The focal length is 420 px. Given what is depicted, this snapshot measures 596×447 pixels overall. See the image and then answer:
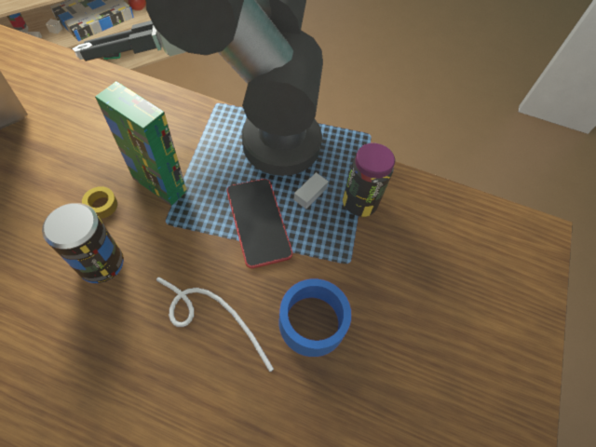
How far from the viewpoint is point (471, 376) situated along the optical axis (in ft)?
1.929

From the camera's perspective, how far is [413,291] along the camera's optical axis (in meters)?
0.645

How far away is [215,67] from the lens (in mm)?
1818

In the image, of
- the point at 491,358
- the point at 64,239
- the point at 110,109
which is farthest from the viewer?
the point at 491,358

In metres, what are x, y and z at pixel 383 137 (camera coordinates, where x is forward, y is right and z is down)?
(1.683, 0.338, -0.342)

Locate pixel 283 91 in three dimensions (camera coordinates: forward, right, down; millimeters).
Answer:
(583, -20, -181)

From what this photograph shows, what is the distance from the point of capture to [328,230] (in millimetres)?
688

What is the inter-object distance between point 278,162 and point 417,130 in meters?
1.163

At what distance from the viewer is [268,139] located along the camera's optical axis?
0.704 m

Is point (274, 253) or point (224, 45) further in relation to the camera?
point (274, 253)

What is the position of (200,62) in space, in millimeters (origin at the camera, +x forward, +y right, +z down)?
(1827, -419, -692)

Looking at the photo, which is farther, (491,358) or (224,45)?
(491,358)

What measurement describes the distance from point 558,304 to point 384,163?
1.146ft

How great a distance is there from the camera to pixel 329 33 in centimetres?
198.3

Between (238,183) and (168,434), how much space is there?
38.2cm

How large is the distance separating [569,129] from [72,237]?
1.929m

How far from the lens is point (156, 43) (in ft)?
2.010

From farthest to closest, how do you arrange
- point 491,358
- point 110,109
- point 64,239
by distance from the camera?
point 491,358, point 110,109, point 64,239

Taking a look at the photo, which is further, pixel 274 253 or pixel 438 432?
pixel 274 253

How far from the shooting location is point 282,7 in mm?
590

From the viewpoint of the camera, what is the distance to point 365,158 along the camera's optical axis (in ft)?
2.002

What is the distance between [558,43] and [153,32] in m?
2.147

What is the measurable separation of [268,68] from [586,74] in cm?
152.4
